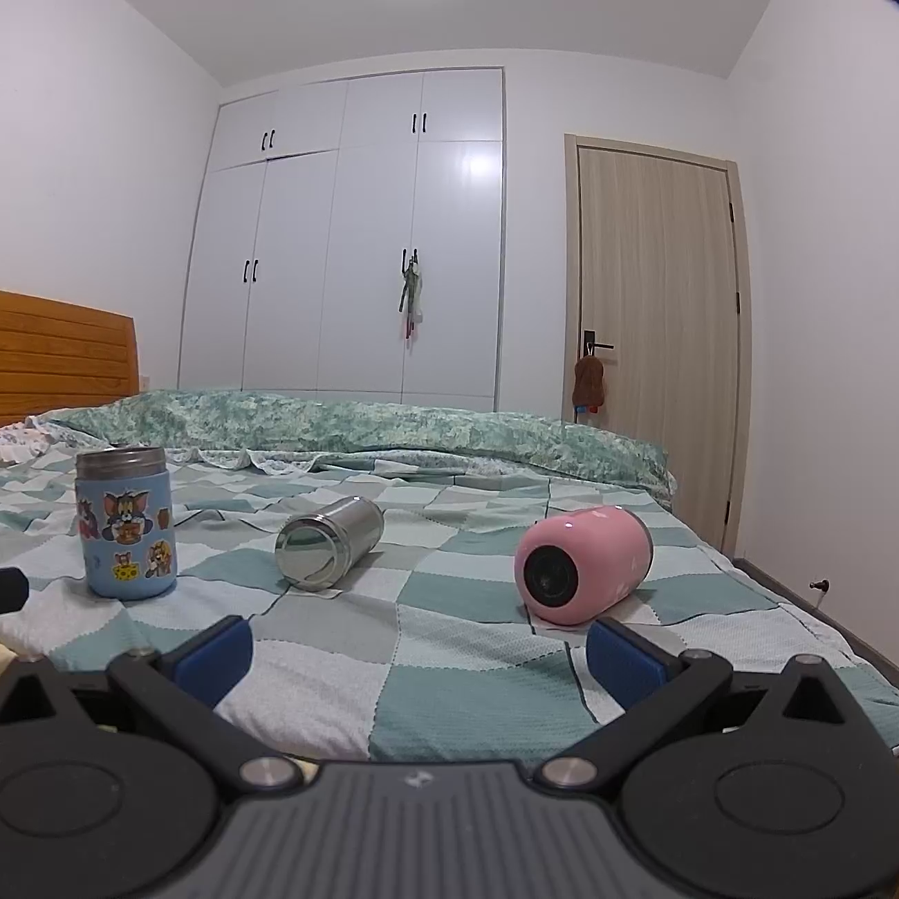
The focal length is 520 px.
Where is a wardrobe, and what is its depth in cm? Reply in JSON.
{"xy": [351, 243], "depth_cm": 232.5}
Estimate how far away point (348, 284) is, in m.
2.356
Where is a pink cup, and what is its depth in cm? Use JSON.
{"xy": [583, 562], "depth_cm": 34.6}
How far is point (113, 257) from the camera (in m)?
1.932
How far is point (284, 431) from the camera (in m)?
1.300
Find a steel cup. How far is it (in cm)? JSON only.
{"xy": [328, 541], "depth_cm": 41.3}
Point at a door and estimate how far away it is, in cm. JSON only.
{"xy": [655, 291], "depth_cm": 210.5}
